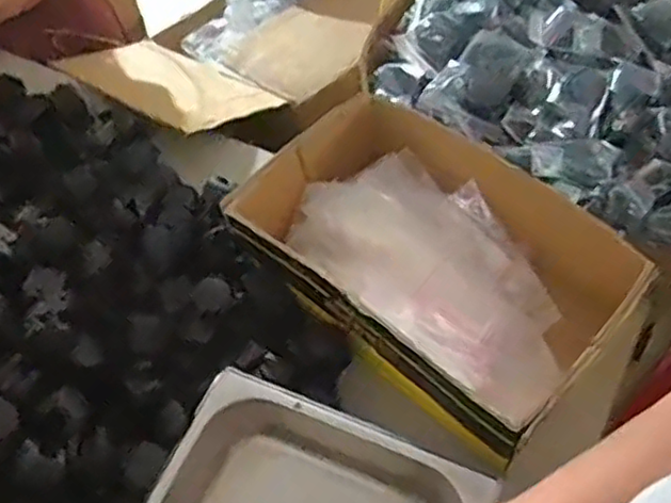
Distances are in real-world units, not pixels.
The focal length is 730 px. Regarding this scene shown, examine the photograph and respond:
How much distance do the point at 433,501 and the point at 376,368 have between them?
136mm

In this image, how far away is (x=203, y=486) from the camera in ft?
2.181

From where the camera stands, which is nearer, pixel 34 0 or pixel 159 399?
pixel 159 399

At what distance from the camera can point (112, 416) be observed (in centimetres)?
63.8

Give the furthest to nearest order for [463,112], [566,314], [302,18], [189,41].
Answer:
[189,41], [302,18], [463,112], [566,314]

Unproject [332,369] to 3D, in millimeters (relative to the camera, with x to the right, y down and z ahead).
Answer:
(-3, 113, 697)

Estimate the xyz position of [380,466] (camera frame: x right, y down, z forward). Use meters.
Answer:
(0.039, 0.188, 0.637)

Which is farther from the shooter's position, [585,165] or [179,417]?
[585,165]

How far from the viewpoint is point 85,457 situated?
24.30 inches

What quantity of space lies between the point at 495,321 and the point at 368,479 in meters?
0.195

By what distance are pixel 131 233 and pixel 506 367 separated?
398mm

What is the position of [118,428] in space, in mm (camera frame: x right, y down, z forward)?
(-186, 153, 633)

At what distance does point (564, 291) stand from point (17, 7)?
85.3 centimetres

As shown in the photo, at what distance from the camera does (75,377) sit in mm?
645

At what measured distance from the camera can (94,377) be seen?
653 millimetres

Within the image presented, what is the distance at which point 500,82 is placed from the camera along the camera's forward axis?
0.787m

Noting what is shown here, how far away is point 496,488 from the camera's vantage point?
1.918ft

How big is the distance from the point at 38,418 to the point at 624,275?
523 millimetres

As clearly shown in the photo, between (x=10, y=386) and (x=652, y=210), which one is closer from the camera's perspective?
(x=10, y=386)

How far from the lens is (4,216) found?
75.5 centimetres

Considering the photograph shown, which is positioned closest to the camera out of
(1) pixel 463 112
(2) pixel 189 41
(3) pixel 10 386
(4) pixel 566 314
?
(3) pixel 10 386

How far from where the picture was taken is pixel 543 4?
2.840ft

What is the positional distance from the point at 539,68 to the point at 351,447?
17.93 inches
